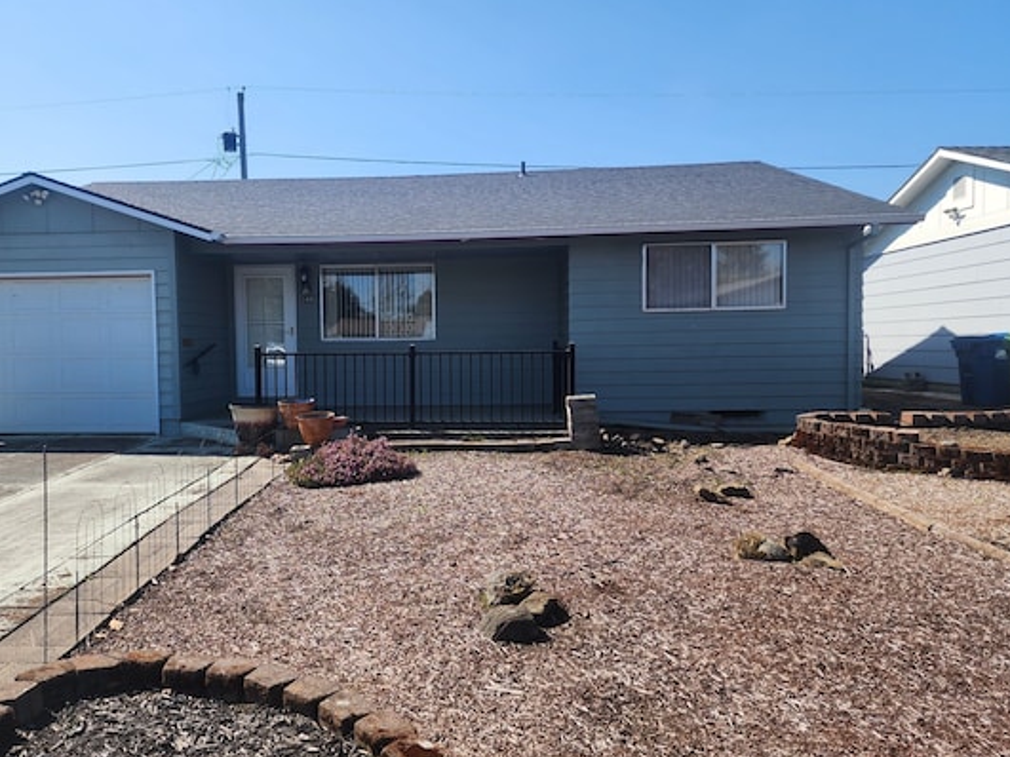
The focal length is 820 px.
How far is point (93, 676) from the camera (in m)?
3.05
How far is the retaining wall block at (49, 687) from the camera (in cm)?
294.8
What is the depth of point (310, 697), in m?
2.87
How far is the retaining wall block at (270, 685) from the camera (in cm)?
295.4
